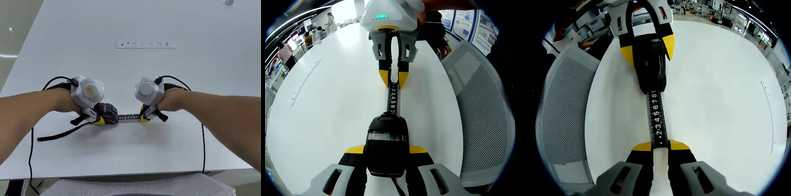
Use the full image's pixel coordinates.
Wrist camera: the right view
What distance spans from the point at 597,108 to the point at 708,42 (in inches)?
14.73

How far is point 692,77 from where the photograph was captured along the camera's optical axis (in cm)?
16.0

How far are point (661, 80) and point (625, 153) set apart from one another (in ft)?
0.446

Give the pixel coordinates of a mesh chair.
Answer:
(563, 114)

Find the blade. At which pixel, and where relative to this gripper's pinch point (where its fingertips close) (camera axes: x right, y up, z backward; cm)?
(657, 122), offset (-1.1, 2.9, 0.1)

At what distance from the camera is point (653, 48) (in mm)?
96

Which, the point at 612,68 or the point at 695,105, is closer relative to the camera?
the point at 695,105

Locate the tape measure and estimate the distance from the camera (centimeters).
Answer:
(650, 62), 10.5 centimeters

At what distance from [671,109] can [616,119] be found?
0.100 meters

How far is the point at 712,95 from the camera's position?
0.470 feet

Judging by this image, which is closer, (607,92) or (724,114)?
(724,114)

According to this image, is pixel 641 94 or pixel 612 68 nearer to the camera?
pixel 641 94

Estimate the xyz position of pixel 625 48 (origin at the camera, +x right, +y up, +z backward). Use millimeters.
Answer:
(-61, 88, -115)

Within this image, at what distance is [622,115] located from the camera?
0.143 meters

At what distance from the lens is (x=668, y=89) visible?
15.5 centimetres

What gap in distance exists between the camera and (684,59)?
0.593 feet

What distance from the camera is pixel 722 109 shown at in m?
0.132

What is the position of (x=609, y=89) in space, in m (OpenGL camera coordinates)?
(-0.117, 0.027, -0.168)

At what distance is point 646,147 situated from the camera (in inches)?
3.35

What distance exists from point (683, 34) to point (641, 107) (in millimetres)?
285
